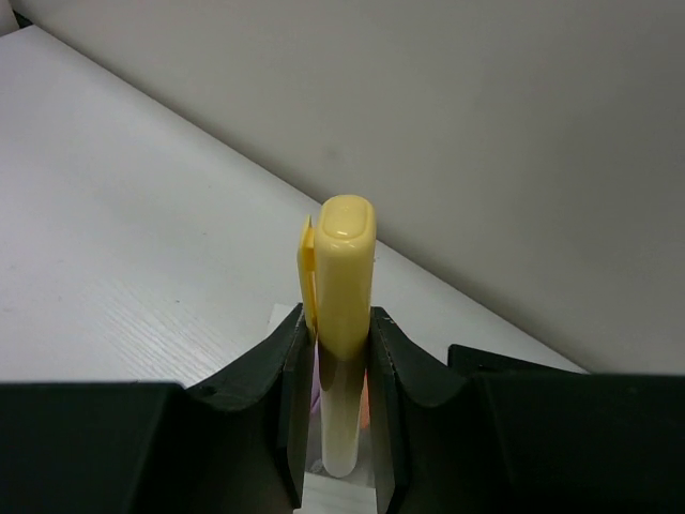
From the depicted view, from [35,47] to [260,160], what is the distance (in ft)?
1.16

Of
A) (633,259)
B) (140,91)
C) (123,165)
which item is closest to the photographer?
(633,259)

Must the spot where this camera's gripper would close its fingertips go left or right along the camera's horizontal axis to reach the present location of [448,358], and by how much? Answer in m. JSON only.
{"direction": "right", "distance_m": 0.065}

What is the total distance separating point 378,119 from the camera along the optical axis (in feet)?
1.18

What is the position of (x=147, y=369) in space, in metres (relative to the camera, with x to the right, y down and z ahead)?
(-0.156, 0.093, 0.340)

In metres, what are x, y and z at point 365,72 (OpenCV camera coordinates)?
(0.021, -0.146, 0.336)

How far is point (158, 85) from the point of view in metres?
0.50

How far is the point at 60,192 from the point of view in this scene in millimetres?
425

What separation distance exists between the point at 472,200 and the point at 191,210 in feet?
0.91

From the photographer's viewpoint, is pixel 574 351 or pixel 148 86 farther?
pixel 148 86

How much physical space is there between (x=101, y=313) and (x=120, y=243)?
7.4 centimetres

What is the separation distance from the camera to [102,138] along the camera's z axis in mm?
475

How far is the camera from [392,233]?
1.455 feet

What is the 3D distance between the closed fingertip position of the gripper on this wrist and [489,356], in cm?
14.0

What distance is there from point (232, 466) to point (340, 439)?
114 mm

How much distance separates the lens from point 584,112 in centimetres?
26.7

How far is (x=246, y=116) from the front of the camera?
0.45 metres

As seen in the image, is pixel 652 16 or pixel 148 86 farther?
pixel 148 86

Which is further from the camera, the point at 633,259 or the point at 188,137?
the point at 188,137

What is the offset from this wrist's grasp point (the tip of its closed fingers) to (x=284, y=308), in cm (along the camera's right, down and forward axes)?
(-3.3, 1.2, 10.7)

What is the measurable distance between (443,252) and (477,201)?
76 mm

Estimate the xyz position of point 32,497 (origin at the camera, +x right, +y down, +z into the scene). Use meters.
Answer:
(-0.021, 0.017, 0.029)

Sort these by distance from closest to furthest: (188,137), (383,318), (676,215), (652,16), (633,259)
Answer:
(383,318)
(652,16)
(676,215)
(633,259)
(188,137)

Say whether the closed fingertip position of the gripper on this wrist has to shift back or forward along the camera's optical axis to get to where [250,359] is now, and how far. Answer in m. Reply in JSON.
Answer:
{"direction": "back", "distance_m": 0.055}

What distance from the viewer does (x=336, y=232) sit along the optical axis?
9.8 cm

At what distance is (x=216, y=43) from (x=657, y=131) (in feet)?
1.22

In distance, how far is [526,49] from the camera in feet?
0.86
